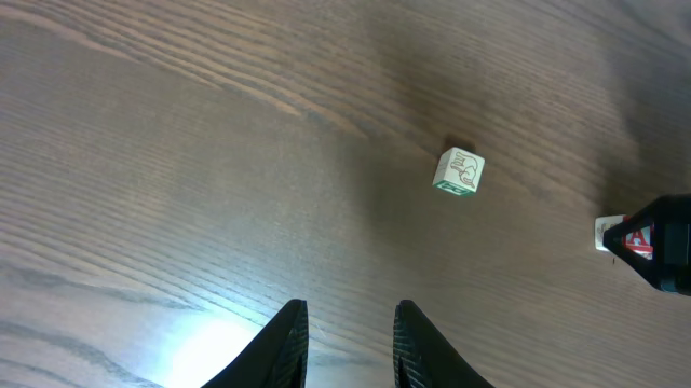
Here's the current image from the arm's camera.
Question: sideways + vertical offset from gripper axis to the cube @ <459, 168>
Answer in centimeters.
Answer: The alignment correction needed for the cube @ <459, 168> in the gripper's own frame is 9.2 centimeters right and 3.7 centimeters down.

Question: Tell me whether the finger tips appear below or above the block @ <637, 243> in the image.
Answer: In the image, the finger tips are below the block @ <637, 243>.

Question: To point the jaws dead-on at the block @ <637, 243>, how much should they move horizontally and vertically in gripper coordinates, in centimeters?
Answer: The gripper should go 22.2 centimeters right and 7.9 centimeters down.

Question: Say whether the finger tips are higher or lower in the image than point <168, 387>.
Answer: The finger tips are higher in the image.

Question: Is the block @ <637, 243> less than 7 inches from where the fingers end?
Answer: no

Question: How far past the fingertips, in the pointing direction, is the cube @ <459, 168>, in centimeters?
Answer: About 20.0 centimeters, forward only.

